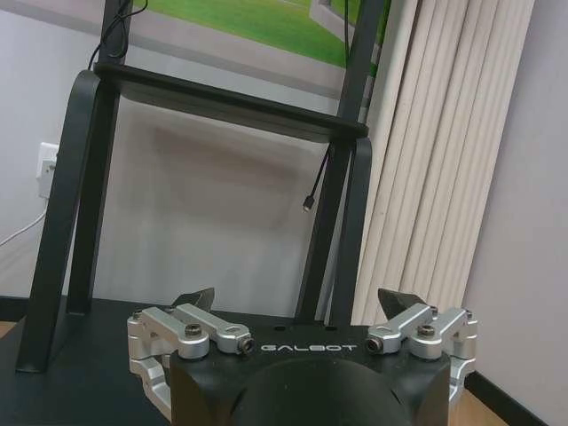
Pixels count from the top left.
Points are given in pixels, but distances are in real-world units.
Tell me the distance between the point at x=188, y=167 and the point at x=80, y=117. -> 320 millimeters
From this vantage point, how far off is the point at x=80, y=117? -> 575 millimeters
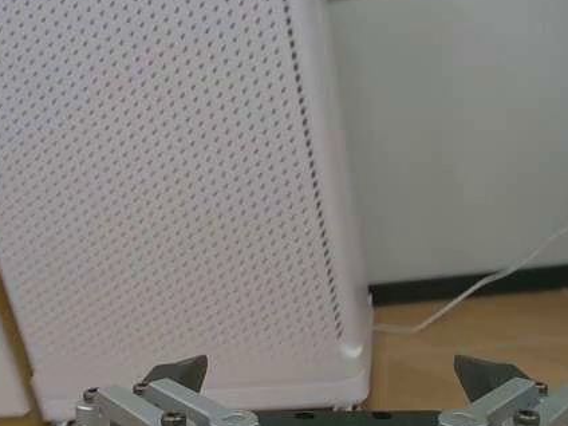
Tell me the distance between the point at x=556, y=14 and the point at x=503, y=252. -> 504 millimeters
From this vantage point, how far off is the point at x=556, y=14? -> 1048 millimeters
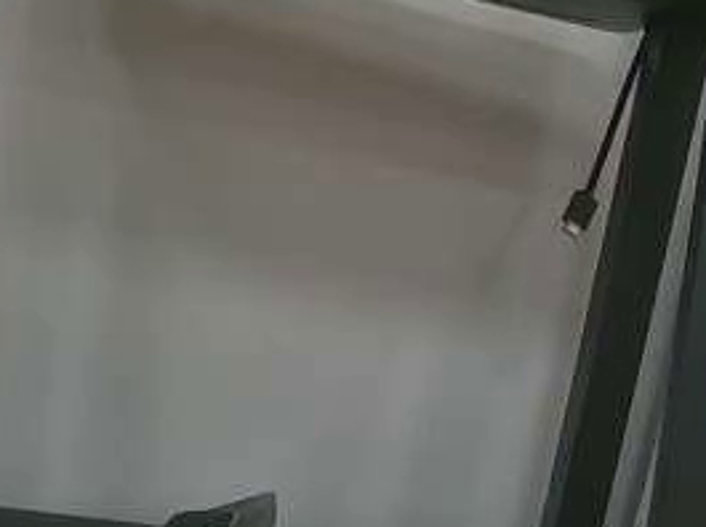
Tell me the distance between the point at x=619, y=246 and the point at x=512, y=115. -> 179 millimeters
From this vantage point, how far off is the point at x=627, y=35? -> 919 millimeters
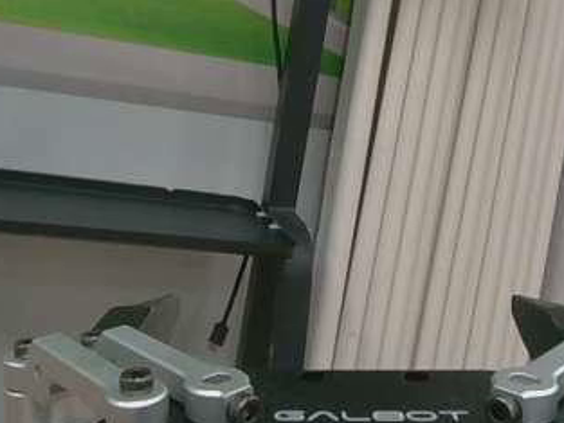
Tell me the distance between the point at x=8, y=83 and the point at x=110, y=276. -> 313 millimeters
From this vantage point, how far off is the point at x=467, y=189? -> 1034 millimeters
